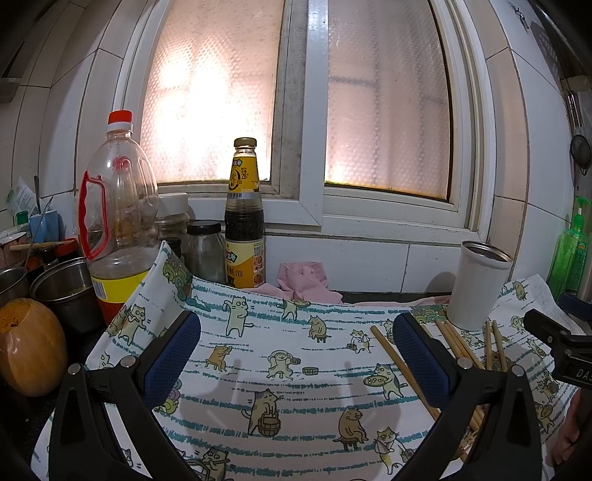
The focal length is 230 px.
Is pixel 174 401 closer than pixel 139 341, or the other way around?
pixel 174 401

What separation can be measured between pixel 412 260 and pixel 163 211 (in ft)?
1.340

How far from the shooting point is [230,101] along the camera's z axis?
0.337 m

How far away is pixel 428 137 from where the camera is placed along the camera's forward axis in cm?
38.3

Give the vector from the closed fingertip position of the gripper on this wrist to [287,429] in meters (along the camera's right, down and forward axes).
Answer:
(-0.005, 0.110, 0.007)

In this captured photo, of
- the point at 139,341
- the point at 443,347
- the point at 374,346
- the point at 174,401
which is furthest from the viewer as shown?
the point at 374,346

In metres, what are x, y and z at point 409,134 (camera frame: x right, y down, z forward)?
(0.240, -0.235, 0.387)

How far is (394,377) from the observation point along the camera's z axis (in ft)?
0.616

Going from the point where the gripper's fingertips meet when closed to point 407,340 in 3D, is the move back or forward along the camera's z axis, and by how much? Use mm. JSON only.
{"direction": "back", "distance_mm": 46}

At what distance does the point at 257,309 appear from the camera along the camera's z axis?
10.53 inches

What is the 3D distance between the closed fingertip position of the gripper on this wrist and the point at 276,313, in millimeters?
153

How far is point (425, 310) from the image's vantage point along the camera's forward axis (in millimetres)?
297

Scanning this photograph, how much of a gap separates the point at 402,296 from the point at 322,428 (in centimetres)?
28.7

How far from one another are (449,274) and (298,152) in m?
0.356

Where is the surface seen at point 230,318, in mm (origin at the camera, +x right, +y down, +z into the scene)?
(-76, 85, 255)

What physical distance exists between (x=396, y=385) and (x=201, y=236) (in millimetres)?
304

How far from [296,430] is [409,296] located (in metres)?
0.310

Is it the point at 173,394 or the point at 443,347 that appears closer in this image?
the point at 443,347

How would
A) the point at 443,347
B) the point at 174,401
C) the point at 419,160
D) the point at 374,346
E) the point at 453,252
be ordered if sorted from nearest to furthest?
the point at 443,347, the point at 174,401, the point at 374,346, the point at 453,252, the point at 419,160

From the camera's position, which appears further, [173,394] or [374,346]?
[374,346]

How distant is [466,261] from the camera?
23.8 centimetres

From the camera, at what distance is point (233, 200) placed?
0.973 feet

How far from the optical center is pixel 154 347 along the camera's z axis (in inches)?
2.72

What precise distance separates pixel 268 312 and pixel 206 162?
11.44 inches

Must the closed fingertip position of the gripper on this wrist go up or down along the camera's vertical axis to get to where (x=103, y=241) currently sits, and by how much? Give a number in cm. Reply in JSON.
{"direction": "up", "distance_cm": 4.1}

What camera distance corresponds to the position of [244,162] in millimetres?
286

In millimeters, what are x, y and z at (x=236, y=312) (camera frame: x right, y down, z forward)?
(-69, 78, 259)
